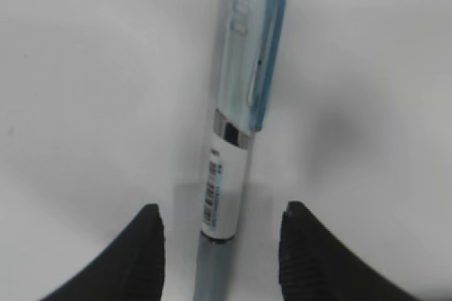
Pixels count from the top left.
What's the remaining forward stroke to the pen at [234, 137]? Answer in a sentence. For the fingertips to be even with the pen at [234, 137], the arm must advance 0.9 cm.
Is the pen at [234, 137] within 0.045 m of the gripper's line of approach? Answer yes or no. Yes
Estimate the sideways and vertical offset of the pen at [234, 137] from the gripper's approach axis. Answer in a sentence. The sideways and vertical offset from the gripper's axis to the pen at [234, 137] is 0.5 cm right and 2.2 cm up.
